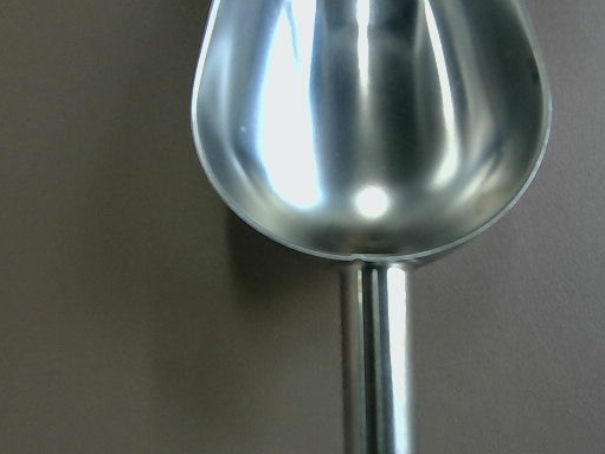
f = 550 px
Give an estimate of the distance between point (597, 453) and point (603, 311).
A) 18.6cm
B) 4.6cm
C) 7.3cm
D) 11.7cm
B

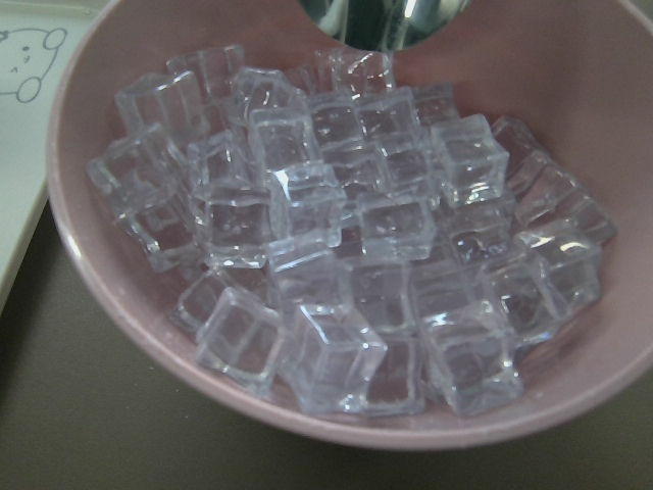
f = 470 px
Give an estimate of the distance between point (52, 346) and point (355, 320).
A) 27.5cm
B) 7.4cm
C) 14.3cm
C

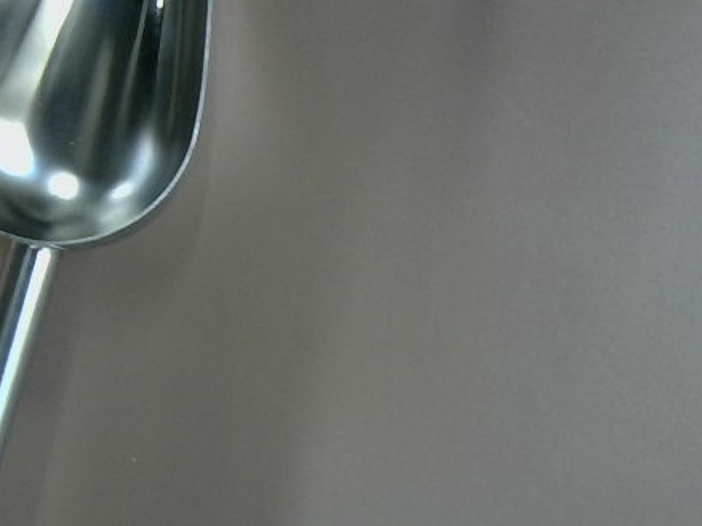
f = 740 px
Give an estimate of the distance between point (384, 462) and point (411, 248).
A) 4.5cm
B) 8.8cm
B

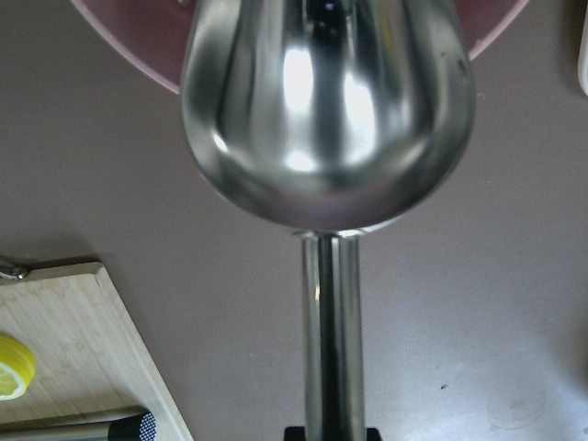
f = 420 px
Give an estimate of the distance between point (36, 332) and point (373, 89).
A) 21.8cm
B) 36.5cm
B

